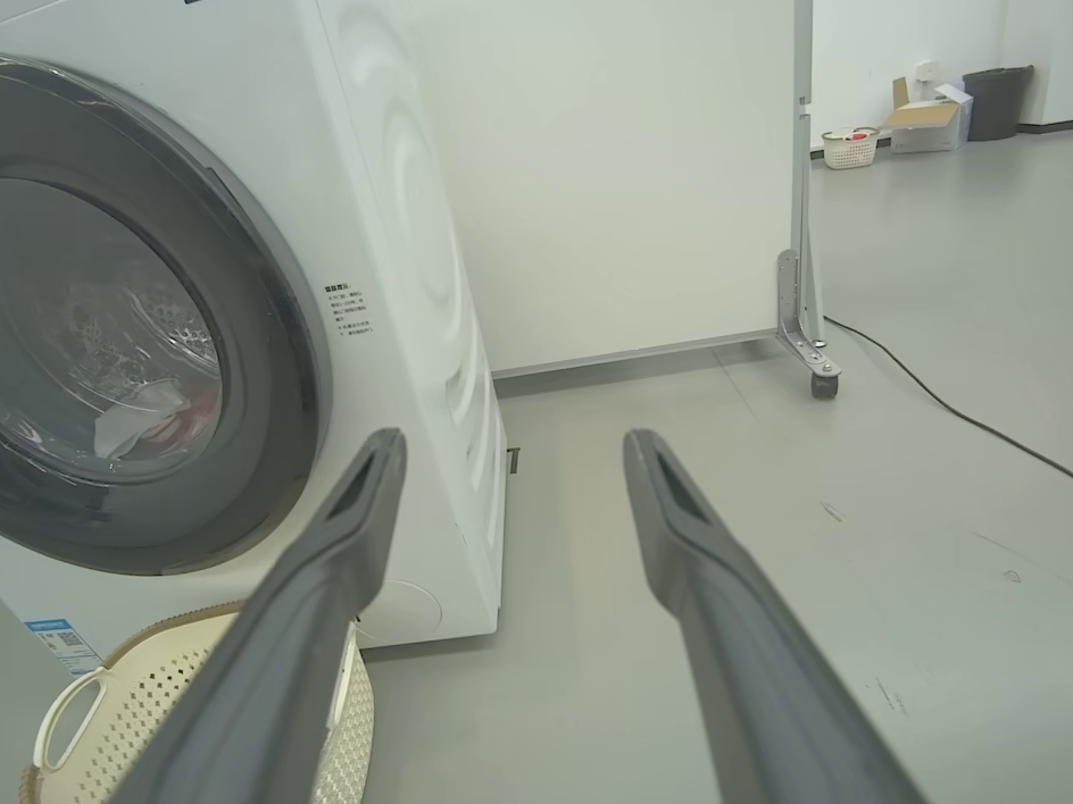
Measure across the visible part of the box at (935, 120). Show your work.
True size ≈ 29.6 cm
Opposite edges: (892, 114), (968, 125)
Size in pixels = √((968 - 892)² + (125 - 114)²) = 77 px
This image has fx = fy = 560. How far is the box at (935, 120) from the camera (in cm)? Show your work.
Distance from the camera = focal length · true size / size in pixels = 560 · 29.6 / 77 = 215.3 cm
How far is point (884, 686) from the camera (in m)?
0.52
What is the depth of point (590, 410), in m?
1.07
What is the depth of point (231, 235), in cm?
38.2
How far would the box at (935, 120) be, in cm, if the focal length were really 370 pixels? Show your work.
Distance from the camera = focal length · true size / size in pixels = 370 · 29.6 / 77 = 142.2 cm
